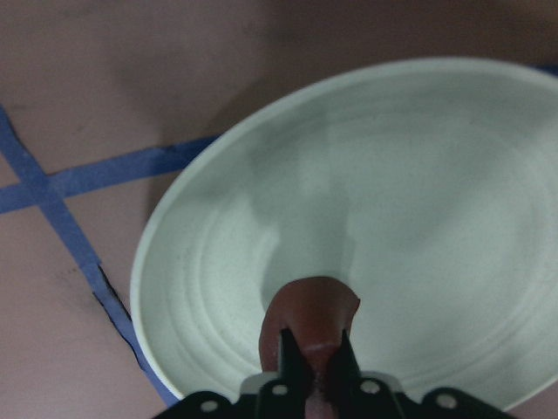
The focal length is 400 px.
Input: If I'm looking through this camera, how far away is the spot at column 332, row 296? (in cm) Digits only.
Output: 16.8
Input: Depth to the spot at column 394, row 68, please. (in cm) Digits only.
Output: 11.6
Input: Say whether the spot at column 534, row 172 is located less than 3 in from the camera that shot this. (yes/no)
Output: No
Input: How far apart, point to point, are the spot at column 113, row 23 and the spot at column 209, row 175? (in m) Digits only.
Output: 0.054
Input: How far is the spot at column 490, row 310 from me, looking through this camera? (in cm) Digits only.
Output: 19.4
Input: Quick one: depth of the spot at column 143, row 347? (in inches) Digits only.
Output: 6.3
